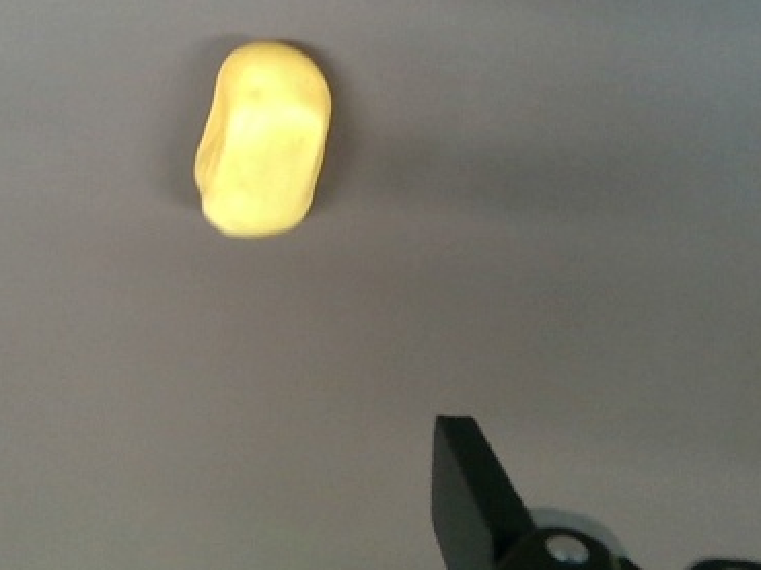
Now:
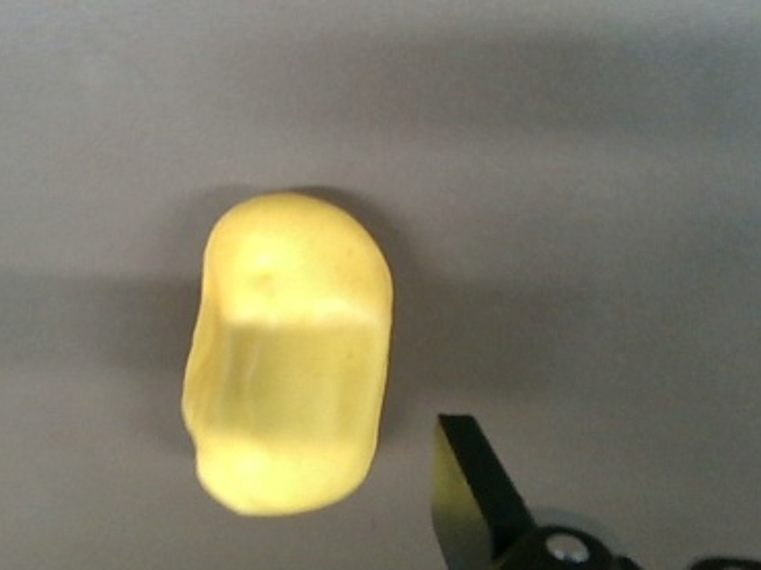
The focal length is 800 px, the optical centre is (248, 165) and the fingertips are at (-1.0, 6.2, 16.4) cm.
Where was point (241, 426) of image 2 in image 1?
[233, 182]
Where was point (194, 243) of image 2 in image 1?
[206, 73]
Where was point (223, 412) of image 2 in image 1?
[223, 176]
